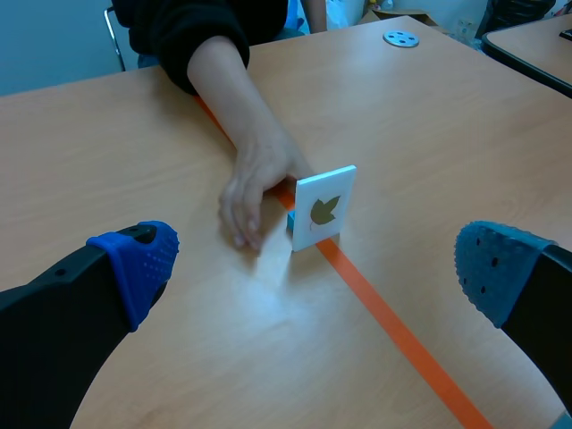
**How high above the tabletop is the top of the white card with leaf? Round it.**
9 cm.

